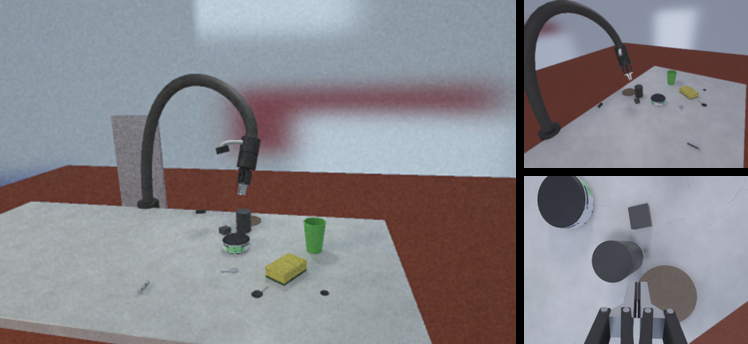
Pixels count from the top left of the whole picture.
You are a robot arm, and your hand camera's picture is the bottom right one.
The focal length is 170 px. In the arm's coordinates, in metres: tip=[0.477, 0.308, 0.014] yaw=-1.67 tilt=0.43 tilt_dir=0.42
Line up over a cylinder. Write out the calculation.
Cylinder: at (616, 260)
Going straight down, the gripper lands at: (653, 271)
Error right in the picture ≈ -0.036 m
Error up in the picture ≈ 0.023 m
Picture right, in the arm's axes = (cos(yaw), sin(yaw)) = (cos(-1.67), sin(-1.67)) = (-0.099, -0.995)
Picture up, in the arm's axes = (-sin(yaw), cos(yaw)) = (0.995, -0.099)
Move = error right · picture right + error up · picture up = -0.036 · (-0.099, -0.995) + 0.023 · (0.995, -0.099) = (0.026, 0.034) m
New position = tip + move = (0.477, 0.308) + (0.026, 0.034) = (0.503, 0.342) m
Length of the move = √(0.026² + 0.034²) = 0.043 m
Lined up already (within 0.02 m)? 0.043 ≥ 0.02, so no
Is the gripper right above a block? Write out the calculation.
Block: at (640, 216)
Going straight down, the gripper lands at: (653, 271)
Error right in the picture ≈ -0.020 m
Error up in the picture ≈ 0.080 m
Picture right, in the arm's axes = (cos(yaw), sin(yaw)) = (cos(-1.67), sin(-1.67)) = (-0.099, -0.995)
Picture up, in the arm's axes = (-sin(yaw), cos(yaw)) = (0.995, -0.099)
Move = error right · picture right + error up · picture up = -0.020 · (-0.099, -0.995) + 0.080 · (0.995, -0.099) = (0.082, 0.012) m
New position = tip + move = (0.477, 0.308) + (0.082, 0.012) = (0.559, 0.320) m
Length of the move = √(0.082² + 0.012²) = 0.083 m
Lined up (within 0.02 m)? 0.083 ≥ 0.02, so no
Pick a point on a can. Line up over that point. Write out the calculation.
Can: at (565, 201)
Going straight down, the gripper lands at: (653, 271)
Error right in the picture ≈ -0.132 m
Error up in the picture ≈ 0.102 m
Picture right, in the arm's axes = (cos(yaw), sin(yaw)) = (cos(-1.67), sin(-1.67)) = (-0.099, -0.995)
Picture up, in the arm's axes = (-sin(yaw), cos(yaw)) = (0.995, -0.099)
Move = error right · picture right + error up · picture up = -0.132 · (-0.099, -0.995) + 0.102 · (0.995, -0.099) = (0.115, 0.121) m
New position = tip + move = (0.477, 0.308) + (0.115, 0.121) = (0.592, 0.429) m
Length of the move = √(0.115² + 0.121²) = 0.167 m
Lined up already (within 0.02 m)? 0.167 ≥ 0.02, so no
